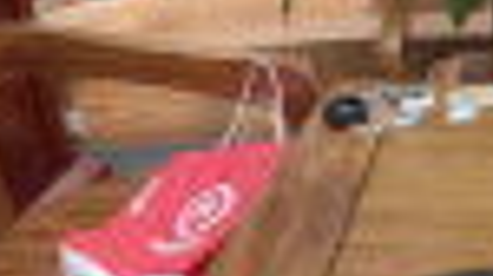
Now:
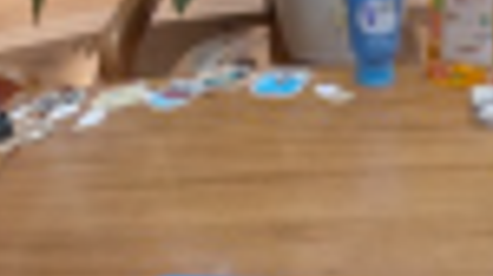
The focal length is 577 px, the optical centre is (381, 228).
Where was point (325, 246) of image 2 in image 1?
out of view
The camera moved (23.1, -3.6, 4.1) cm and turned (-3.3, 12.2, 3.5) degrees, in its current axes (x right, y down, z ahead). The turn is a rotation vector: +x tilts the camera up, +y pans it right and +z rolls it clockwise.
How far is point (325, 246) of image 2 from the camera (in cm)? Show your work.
Match in image 1: out of view, so can't triangulate
Depth ≈ 34.7 cm
